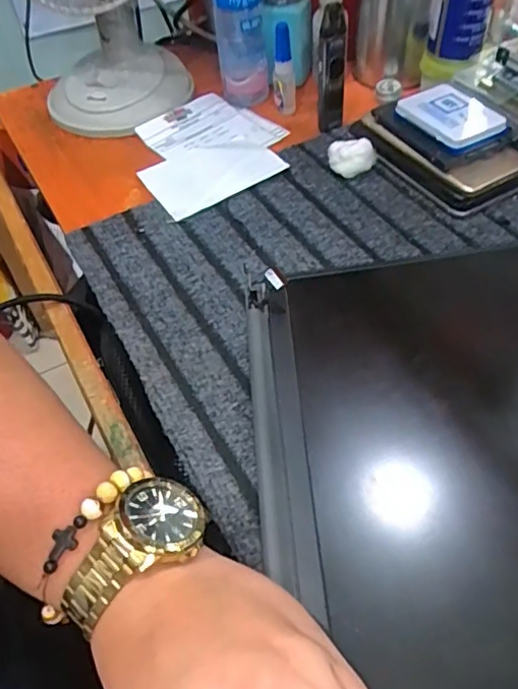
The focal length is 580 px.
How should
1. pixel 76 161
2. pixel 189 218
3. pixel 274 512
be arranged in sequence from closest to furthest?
pixel 274 512
pixel 189 218
pixel 76 161

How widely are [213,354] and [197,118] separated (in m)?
0.307

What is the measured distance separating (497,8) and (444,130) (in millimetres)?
155

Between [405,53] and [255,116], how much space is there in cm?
16.6

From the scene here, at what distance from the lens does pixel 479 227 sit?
45.9 centimetres

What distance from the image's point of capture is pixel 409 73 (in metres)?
0.600

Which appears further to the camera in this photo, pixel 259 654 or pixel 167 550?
pixel 167 550

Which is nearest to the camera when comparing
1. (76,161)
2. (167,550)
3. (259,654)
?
(259,654)

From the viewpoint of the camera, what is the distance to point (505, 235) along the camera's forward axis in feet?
1.478

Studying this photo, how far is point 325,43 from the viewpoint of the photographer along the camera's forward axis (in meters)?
0.503

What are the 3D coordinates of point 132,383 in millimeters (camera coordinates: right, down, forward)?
(-93, 29, 429)

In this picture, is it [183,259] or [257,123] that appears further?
[257,123]

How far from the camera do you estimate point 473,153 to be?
46.2cm

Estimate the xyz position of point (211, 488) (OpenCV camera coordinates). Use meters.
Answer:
(-0.028, 0.083, 0.336)

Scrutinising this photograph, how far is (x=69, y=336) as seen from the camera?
0.424m

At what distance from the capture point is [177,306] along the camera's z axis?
0.430 metres

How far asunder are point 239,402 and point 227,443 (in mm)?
29

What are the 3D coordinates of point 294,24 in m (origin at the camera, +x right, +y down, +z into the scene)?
(0.035, -0.316, 0.567)

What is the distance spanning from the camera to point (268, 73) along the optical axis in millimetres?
587

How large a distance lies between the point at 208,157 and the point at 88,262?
16.3 centimetres

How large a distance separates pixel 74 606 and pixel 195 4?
662 mm

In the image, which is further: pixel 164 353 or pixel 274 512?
pixel 164 353

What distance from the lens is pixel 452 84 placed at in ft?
1.660
